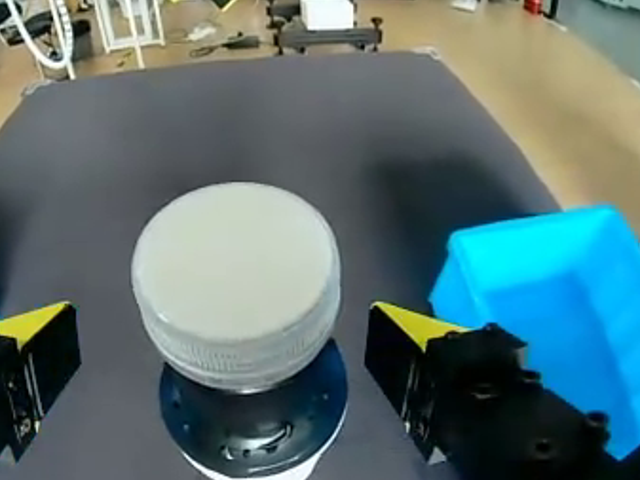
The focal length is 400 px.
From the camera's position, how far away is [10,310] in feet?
0.84

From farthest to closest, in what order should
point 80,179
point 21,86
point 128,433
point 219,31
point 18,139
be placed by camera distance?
1. point 219,31
2. point 21,86
3. point 18,139
4. point 80,179
5. point 128,433

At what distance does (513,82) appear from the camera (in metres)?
2.24

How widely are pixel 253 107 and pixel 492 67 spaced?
2.47 metres

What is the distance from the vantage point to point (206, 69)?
1.753 feet

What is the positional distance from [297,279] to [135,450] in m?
0.22

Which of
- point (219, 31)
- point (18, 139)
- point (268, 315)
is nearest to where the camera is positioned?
point (268, 315)

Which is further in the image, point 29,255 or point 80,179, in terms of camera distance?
point 80,179

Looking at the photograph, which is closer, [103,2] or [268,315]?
[268,315]

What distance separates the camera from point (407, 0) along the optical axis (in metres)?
3.23

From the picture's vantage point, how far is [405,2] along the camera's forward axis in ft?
10.50

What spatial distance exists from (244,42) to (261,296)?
9.099 ft

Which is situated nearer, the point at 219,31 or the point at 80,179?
the point at 80,179

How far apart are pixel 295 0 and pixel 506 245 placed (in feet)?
9.90

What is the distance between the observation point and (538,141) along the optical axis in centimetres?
182.6

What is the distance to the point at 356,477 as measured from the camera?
0.21m

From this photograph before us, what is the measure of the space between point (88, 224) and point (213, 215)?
0.31 meters

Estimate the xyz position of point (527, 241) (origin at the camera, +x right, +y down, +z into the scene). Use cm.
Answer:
(15.1, 0.7, 26.5)

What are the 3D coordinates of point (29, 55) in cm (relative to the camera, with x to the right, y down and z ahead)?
(-231.6, -143.8, 236.2)

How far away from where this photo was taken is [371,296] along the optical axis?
11.91 inches

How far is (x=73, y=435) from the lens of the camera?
0.21m

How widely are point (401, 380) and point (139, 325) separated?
23.4cm

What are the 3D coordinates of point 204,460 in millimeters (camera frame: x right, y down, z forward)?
(-31, 68, 105)
